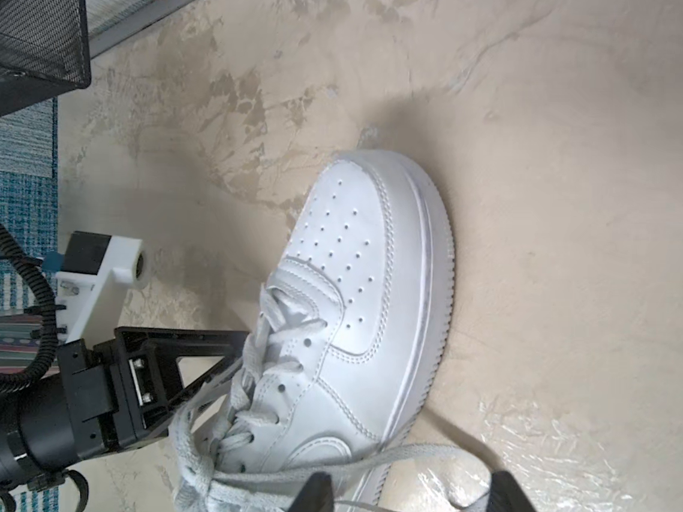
From this vantage point, how far off is the point at <88, 161>?
=> 600 mm
Is the point at <326, 375> at less than 120 mm from the camera? Yes or no?
=> no
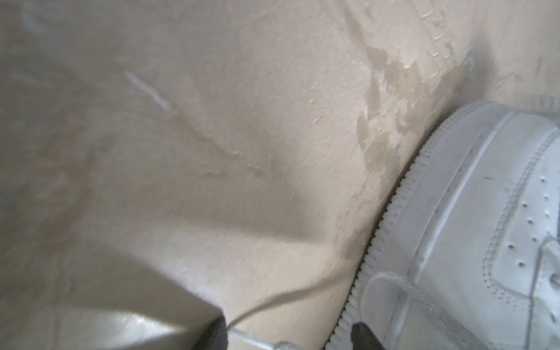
From this vantage point, how far off is the point at <279, 40>?
=> 79 mm
Is the point at <177, 184> at less than 40 mm from the camera? Yes or no?
=> no
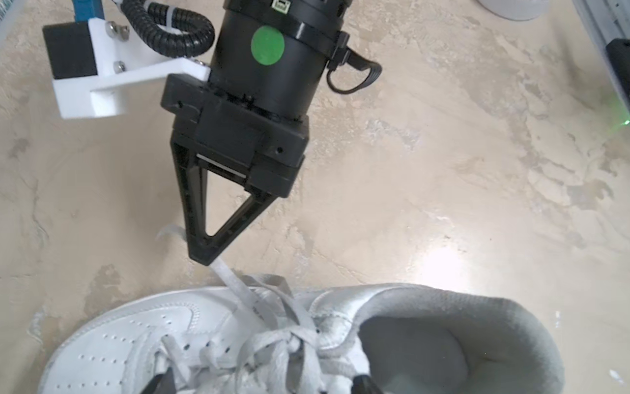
From this vantage point, how far off is the point at <303, 334>?
=> 158 mm
Is the point at <253, 129> at less than 200 mm from the camera? Yes or no?
=> yes
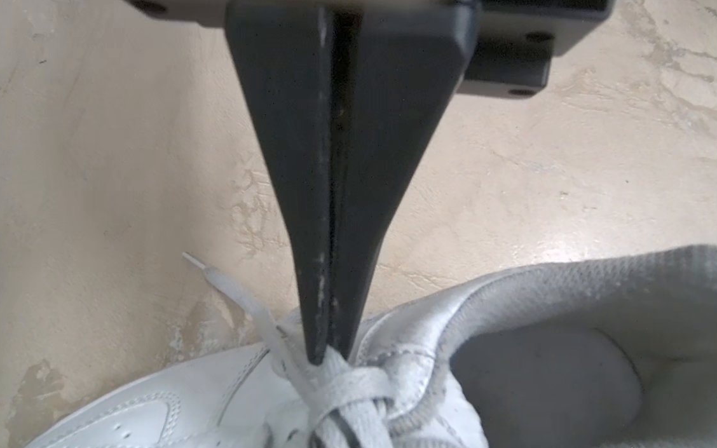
From this vantage point, how far off is the point at <516, 41>?
=> 114 mm
Is the point at <180, 229> at less than 100 mm from the camera? Yes or no?
=> no
